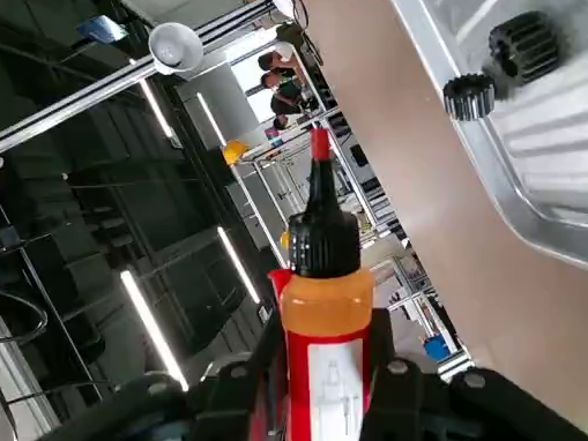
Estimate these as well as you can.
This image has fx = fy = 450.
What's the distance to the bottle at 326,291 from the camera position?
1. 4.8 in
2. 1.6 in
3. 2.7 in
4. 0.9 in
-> 1. 4.8 in
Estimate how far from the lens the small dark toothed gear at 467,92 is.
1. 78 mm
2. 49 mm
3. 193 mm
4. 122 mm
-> 3. 193 mm
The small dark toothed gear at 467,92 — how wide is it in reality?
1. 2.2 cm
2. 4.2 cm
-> 1. 2.2 cm
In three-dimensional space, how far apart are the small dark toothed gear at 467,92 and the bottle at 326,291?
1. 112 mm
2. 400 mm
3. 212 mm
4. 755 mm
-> 1. 112 mm
